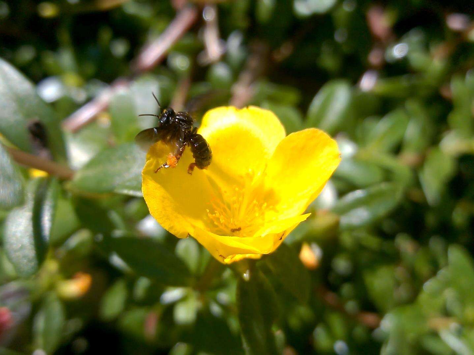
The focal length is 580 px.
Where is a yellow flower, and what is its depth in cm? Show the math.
Location: (240, 182)
Edge pixels: (151, 213), (338, 150)
Span in pixels = sqrt((338 - 151)^2 + (213 - 150)^2) = 197 px
True span: about 2.1 cm
Depth = focal length * true span / span in pixels = 580 * 2.1 / 197 = 6.2 cm
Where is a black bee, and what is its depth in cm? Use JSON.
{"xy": [177, 138], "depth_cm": 6.0}
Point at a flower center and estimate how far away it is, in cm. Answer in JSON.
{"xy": [239, 209], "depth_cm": 6.8}
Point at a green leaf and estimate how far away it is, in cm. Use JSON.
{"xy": [15, 105], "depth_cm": 7.2}
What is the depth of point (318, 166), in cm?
5.9
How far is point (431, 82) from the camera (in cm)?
9.4
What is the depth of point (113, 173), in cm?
6.3
